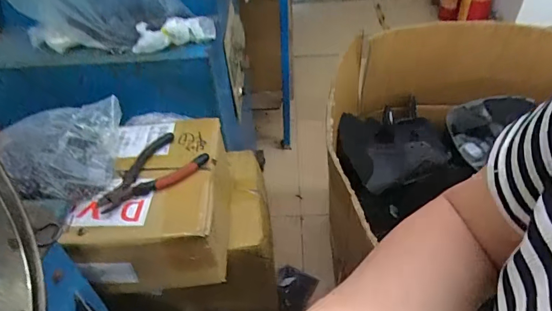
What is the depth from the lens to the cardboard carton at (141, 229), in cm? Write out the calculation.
Opposite edges: (176, 121), (176, 288)
Real size across the view ≈ 24.9 cm
Apparent size = 288 - 121 = 167 px
Focal length ≈ 410 px
Depth = focal length · real size / apparent size = 410 · 24.9 / 167 = 61.1 cm
